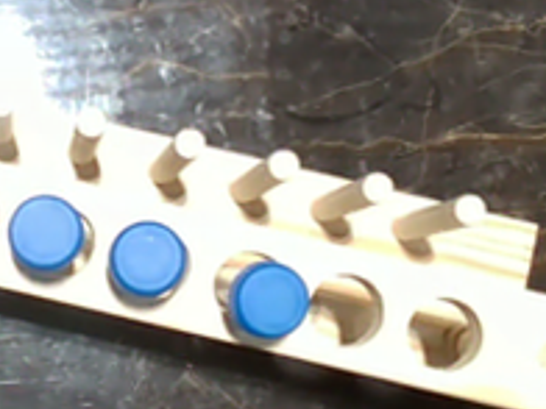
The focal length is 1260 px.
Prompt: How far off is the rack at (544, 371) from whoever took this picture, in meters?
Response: 0.405 meters.

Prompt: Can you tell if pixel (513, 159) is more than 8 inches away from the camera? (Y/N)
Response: Y.

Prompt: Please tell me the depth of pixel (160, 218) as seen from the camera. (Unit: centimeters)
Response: 39.4 centimeters.

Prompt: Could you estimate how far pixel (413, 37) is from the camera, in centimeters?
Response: 47.2 centimeters.

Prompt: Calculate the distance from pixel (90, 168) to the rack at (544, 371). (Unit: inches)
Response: 6.0 inches.

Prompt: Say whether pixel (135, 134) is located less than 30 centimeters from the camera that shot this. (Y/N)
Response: N.

